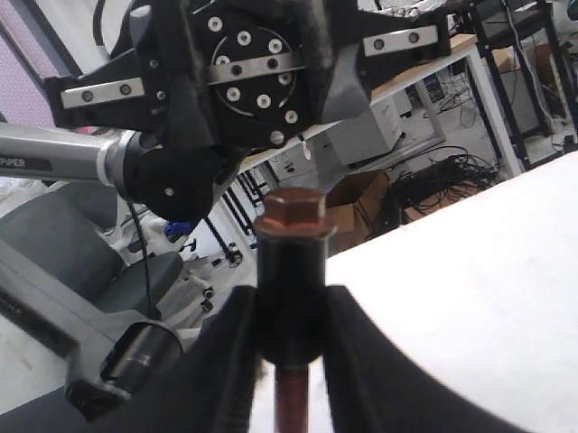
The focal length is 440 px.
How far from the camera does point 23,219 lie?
225.8 centimetres

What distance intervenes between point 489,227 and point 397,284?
0.143m

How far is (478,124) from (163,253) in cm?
209.7

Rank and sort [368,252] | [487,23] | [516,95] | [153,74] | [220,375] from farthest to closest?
[516,95]
[487,23]
[368,252]
[153,74]
[220,375]

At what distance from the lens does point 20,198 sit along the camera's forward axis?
262.2 cm

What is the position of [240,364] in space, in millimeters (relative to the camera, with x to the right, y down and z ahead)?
(-10, 33, 86)

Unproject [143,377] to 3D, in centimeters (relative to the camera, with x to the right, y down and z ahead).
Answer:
(-13.4, 16.6, 40.7)

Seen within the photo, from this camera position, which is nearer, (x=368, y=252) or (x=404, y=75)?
(x=368, y=252)

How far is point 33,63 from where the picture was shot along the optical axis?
160.87 inches

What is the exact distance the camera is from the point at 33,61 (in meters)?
4.135

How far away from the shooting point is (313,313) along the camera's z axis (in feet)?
0.358

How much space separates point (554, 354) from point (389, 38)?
342 mm

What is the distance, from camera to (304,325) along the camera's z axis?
10.9cm

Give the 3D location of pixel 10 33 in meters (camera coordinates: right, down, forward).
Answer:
(-2.319, -1.351, 3.689)

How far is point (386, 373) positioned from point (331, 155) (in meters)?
3.510

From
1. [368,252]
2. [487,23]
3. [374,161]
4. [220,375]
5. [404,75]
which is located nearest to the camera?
[220,375]

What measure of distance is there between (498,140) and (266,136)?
191.5 cm

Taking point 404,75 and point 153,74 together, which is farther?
point 404,75

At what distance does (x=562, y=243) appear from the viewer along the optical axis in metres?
0.498

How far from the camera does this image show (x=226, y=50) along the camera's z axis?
0.188 metres

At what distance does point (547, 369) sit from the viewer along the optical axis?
379mm

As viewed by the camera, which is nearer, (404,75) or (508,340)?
(508,340)

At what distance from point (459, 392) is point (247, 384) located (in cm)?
37.0
